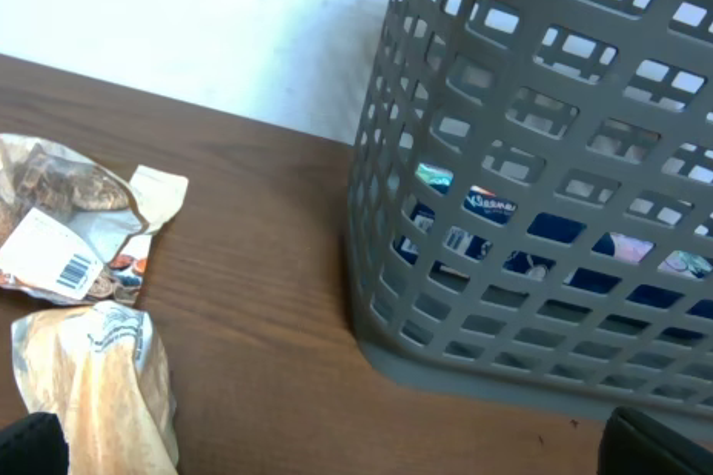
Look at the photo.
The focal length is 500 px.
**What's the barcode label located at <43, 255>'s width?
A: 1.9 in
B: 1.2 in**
A

